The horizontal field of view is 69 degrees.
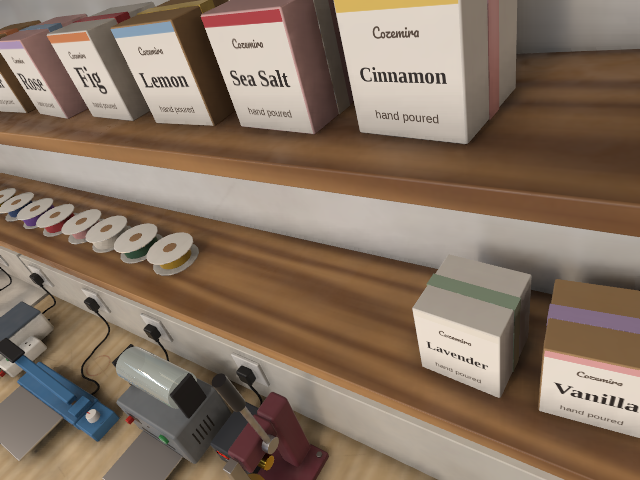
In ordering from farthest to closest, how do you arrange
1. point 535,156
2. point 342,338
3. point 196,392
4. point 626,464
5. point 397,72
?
point 196,392 > point 342,338 > point 626,464 > point 397,72 > point 535,156

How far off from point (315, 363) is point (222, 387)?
21.9cm

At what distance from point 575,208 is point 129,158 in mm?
390

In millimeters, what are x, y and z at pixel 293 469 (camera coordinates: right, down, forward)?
(-57, 491, 989)

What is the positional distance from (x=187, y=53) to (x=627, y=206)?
0.339 meters

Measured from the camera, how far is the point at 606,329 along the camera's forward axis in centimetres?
38.0

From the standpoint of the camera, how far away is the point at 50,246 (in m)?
0.914

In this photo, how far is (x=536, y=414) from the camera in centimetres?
43.5

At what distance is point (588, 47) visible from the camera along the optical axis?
1.194 ft

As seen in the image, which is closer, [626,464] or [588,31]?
[588,31]

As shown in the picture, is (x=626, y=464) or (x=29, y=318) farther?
(x=29, y=318)

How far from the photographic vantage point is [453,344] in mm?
443

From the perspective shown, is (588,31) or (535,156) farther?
(588,31)

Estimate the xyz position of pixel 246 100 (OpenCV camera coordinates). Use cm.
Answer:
(-6.1, -11.6, 38.5)

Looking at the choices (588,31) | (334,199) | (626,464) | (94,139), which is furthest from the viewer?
(334,199)

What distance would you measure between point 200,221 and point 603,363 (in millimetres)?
673

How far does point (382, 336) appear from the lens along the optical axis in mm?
548

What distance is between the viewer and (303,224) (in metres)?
0.712

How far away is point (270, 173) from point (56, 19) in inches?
16.89

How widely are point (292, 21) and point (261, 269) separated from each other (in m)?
0.435

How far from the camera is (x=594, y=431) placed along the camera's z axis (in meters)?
0.411

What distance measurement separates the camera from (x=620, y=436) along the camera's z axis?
0.403 m

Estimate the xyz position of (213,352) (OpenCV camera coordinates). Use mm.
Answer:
(-268, 283, 1163)
